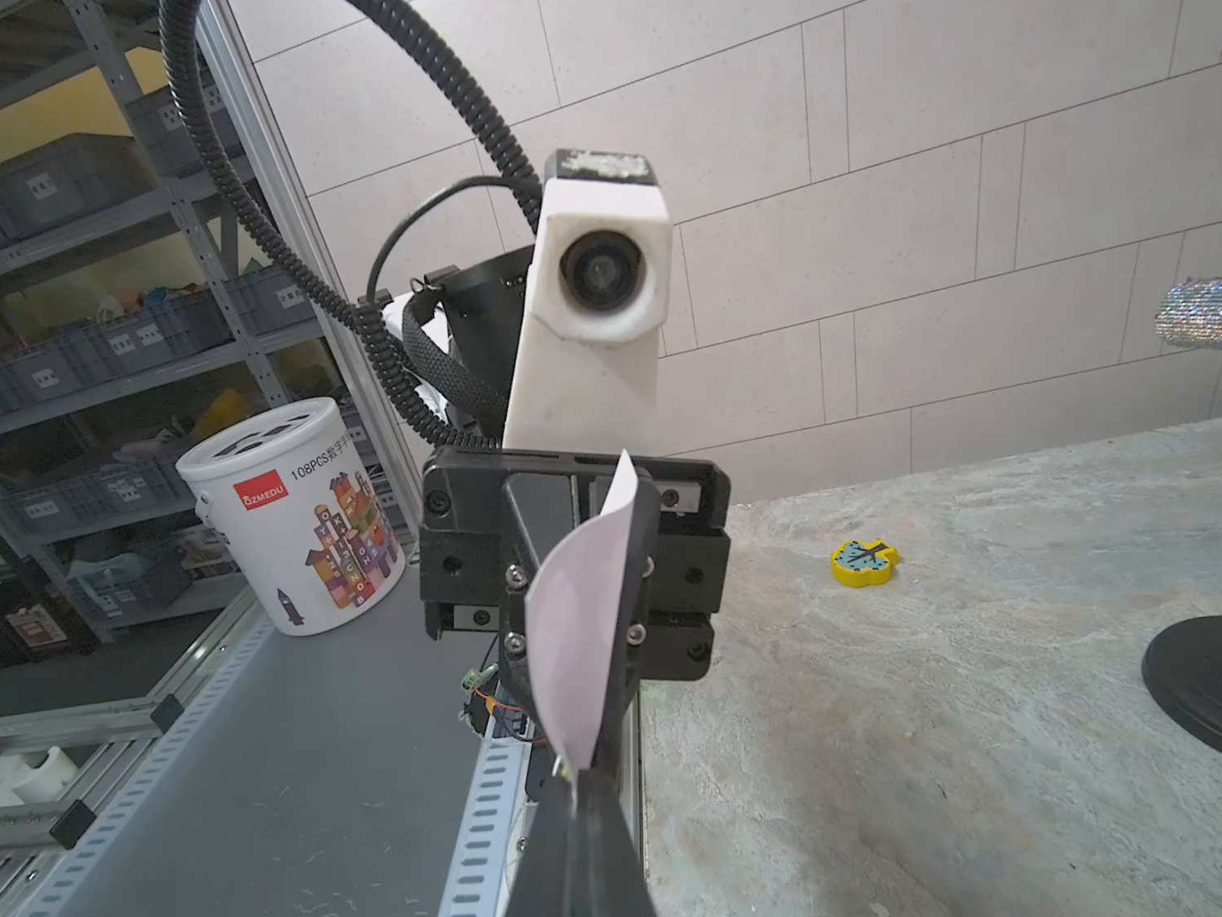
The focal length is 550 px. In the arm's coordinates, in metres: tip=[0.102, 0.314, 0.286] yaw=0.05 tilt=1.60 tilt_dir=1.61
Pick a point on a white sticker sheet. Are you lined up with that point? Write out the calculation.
White sticker sheet: pixel (578, 628)
Where the gripper would land, going straight down: below the image
Offset right in the image ≈ 0.007 m
Offset up in the image ≈ 0.012 m
Image right, in the arm's axes = (cos(yaw), sin(yaw)) = (cos(0.05), sin(0.05)) = (0.999, 0.050)
Image up, in the arm's axes = (-sin(yaw), cos(yaw)) = (-0.050, 0.999)
Move = offset right * image right + offset up * image up = 0.007 * (0.999, 0.050) + 0.012 * (-0.050, 0.999) = (0.006, 0.012) m
Goal = tip + move = (0.102, 0.314) + (0.006, 0.012) = (0.108, 0.326) m
Distance to move = sqrt(0.006^2 + 0.012^2) = 0.013 m
Lined up (within 0.02 m)? 0.013 < 0.02, so yes
